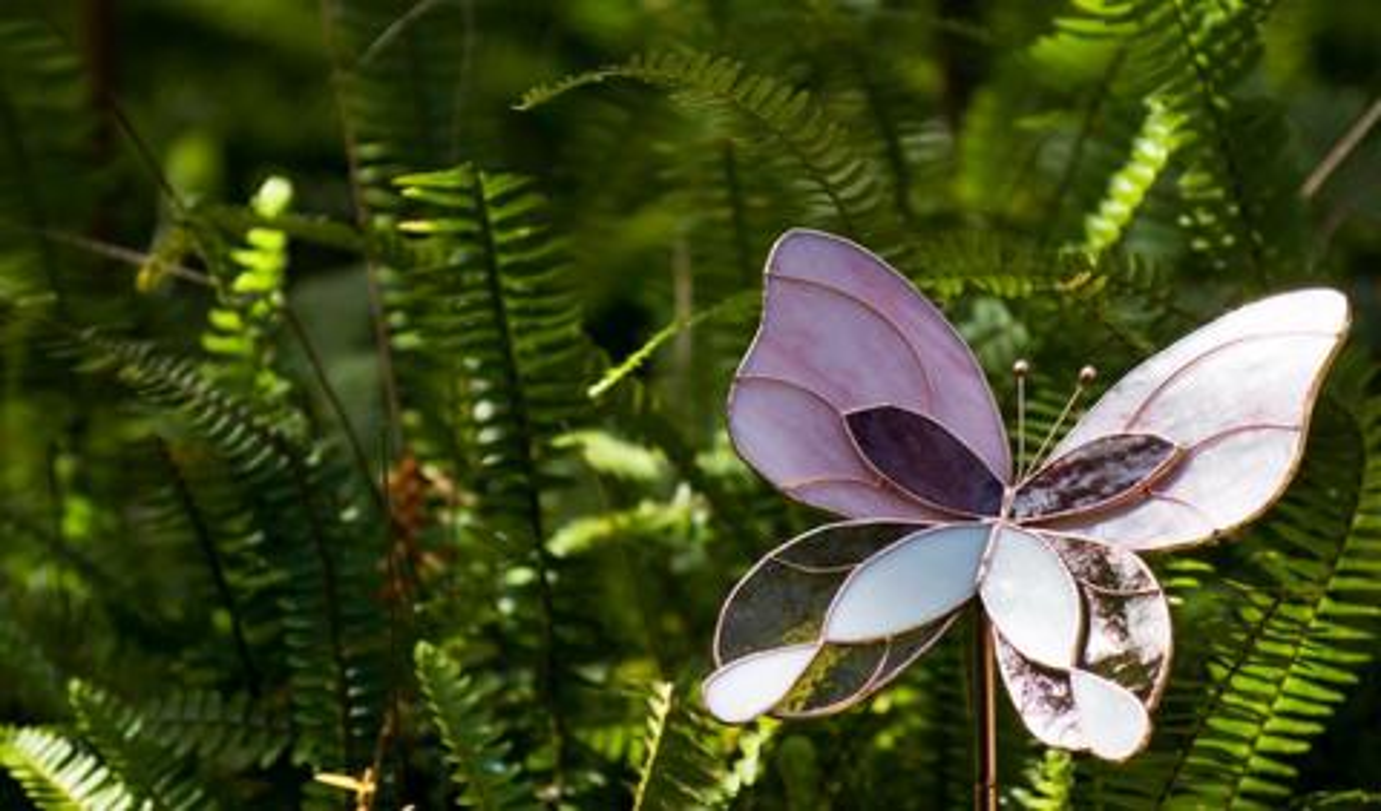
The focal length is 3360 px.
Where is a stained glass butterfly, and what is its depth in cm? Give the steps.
Pixel: (965, 507)
Edge pixels: (735, 588), (1299, 450)
Apparent size = sqrt((1299 - 735)^2 + (588 - 450)^2) = 581 px
Real size ≈ 14.9 cm
Distance = focal length * real size / apparent size = 3360 * 14.9 / 581 = 86.2 cm
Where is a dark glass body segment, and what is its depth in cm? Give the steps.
Pixel: (1094, 475)
Edge pixels: (1011, 507), (1175, 447)
Apparent size = sqrt((1175 - 1011)^2 + (507 - 447)^2) = 175 px
Real size ≈ 4.5 cm
Distance = focal length * real size / apparent size = 3360 * 4.5 / 175 = 86.4 cm
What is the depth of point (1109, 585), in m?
0.847
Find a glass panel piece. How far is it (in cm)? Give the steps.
Pixel: (1218, 418)
Edge pixels: (1109, 539), (1333, 291)
Apparent size = sqrt((1333 - 1109)^2 + (539 - 291)^2) = 334 px
Real size ≈ 8.4 cm
Distance = focal length * real size / apparent size = 3360 * 8.4 / 334 = 84.5 cm
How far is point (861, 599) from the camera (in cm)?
85.6
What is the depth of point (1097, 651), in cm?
84.0
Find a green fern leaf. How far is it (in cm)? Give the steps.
Pixel: (775, 122)
Edge pixels: (536, 87), (890, 194)
Apparent size = sqrt((890 - 536)^2 + (194 - 87)^2) = 370 px
Real size ≈ 11.0 cm
Distance = focal length * real size / apparent size = 3360 * 11.0 / 370 = 99.9 cm
